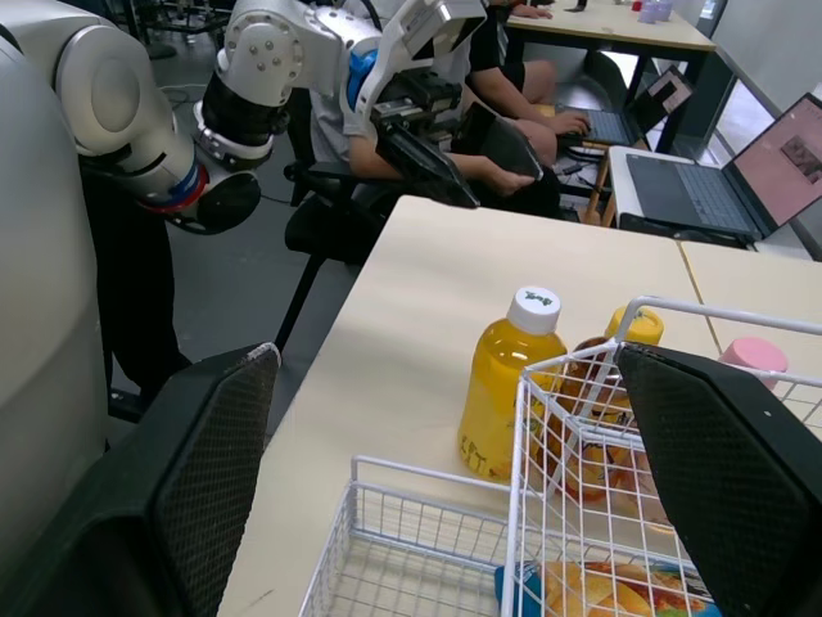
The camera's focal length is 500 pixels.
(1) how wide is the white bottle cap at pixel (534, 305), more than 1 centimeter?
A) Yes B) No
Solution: A) Yes
